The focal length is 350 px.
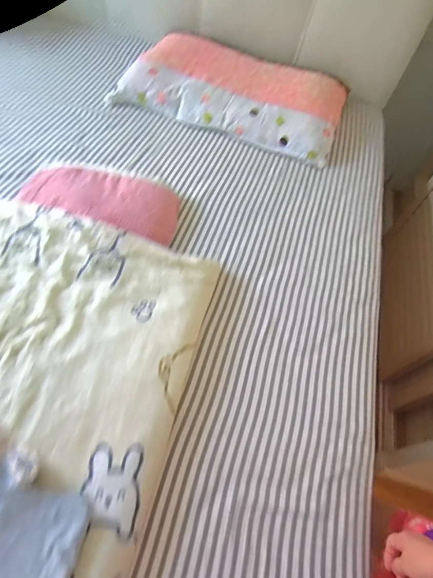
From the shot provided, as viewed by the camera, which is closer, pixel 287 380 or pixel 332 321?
pixel 287 380

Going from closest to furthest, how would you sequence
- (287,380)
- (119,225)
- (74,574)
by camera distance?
(74,574)
(287,380)
(119,225)

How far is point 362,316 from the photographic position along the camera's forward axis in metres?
0.835

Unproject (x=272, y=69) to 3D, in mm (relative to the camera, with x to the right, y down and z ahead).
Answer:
(191, -746, 1190)

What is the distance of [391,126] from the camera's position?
1.639m

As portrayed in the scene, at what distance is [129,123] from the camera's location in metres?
1.136

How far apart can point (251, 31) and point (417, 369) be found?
129.8 centimetres

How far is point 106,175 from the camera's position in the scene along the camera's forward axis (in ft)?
2.910

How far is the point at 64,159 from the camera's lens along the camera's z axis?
0.975 metres

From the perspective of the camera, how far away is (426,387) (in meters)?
1.067

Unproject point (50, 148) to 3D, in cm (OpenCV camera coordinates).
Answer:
(-47.7, -40.3, 100.4)

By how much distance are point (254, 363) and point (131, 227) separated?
41.1cm

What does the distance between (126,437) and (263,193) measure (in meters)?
0.761

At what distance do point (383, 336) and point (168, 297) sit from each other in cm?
97.7

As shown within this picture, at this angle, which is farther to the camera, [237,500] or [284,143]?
[284,143]

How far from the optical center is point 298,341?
766mm

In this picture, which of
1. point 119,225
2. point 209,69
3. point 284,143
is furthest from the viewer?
point 209,69

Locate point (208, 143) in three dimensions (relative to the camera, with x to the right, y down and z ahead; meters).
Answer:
(-0.028, -0.476, 1.149)

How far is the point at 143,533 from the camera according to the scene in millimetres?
527

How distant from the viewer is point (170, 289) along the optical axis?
722 mm

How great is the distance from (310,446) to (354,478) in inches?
3.78

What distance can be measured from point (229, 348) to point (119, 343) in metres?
0.222

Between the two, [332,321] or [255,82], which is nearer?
[332,321]
